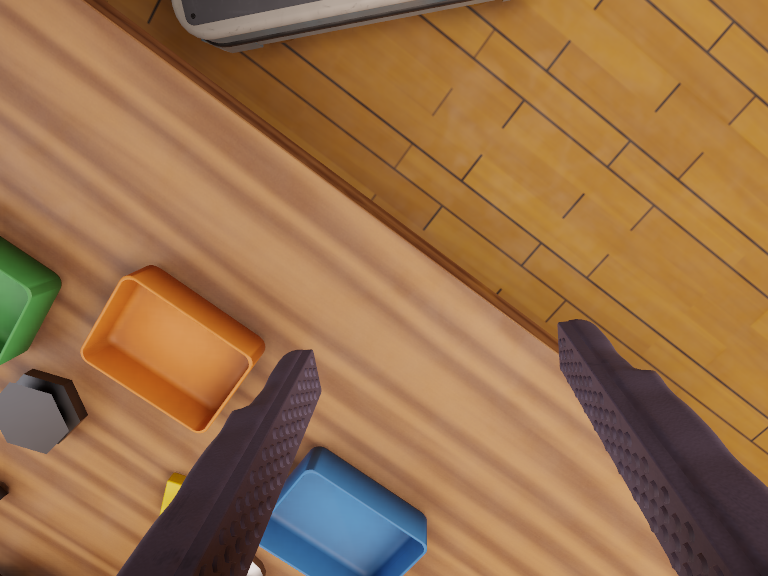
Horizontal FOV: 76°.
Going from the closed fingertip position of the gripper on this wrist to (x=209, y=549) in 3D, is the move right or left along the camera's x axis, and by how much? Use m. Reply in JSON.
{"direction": "left", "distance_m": 0.048}

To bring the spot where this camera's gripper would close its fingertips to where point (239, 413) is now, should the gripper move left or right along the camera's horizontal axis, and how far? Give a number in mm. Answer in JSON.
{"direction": "left", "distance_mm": 56}

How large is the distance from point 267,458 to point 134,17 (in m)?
1.051

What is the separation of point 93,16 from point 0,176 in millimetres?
151

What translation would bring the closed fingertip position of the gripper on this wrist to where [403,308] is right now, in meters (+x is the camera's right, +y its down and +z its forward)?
(-0.001, -0.007, 0.234)

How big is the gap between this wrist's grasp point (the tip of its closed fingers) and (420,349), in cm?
24.6

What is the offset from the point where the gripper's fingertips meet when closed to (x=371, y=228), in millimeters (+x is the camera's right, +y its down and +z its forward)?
(-27, -70, 217)

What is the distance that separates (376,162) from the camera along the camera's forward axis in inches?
37.29

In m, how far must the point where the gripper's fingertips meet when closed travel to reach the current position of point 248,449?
0.072

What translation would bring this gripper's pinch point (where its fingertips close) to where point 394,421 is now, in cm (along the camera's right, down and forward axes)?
(-0.8, 9.4, 26.6)

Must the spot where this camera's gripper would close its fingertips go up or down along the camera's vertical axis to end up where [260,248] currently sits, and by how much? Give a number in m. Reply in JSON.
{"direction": "up", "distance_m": 0.056}

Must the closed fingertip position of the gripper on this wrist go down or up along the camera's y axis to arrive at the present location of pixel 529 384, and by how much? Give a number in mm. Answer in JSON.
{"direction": "down", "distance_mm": 57}

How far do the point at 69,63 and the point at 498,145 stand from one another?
0.721 meters

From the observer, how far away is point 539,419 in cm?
42.0

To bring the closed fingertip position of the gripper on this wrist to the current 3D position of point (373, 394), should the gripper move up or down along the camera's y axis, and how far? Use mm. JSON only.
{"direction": "down", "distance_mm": 69}

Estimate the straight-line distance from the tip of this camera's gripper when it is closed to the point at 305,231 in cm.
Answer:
24.5

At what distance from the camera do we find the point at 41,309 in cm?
40.9

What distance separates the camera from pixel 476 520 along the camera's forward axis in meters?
0.456

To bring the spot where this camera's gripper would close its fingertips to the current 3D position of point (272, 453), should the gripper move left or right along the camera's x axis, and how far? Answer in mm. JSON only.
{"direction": "left", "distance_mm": 44}

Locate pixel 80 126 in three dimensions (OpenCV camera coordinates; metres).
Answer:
(-0.234, -0.125, 0.378)
